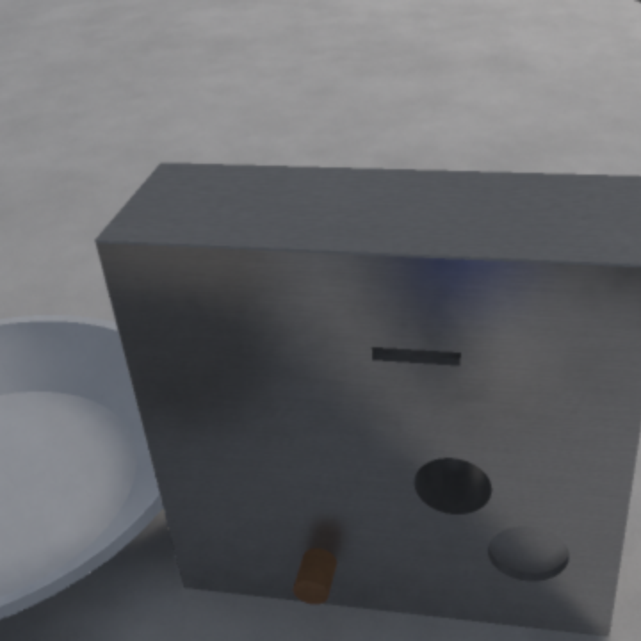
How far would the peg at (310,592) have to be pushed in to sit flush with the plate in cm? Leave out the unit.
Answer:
1.3
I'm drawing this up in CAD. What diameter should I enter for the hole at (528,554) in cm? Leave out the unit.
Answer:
2.4
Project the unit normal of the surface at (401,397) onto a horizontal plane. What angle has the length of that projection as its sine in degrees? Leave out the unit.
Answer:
90
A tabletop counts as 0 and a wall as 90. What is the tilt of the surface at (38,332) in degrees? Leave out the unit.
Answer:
46
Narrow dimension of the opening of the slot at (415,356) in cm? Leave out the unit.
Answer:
0.4
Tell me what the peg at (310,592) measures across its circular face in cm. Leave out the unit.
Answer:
1.1
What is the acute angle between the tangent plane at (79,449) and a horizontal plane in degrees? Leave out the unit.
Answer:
0
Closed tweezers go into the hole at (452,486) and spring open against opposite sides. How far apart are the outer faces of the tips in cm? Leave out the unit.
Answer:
2.2
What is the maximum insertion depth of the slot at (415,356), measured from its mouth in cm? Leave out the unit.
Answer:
0.3
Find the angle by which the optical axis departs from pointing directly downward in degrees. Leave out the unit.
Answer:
56
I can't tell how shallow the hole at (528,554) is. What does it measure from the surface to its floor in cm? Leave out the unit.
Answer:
0.3
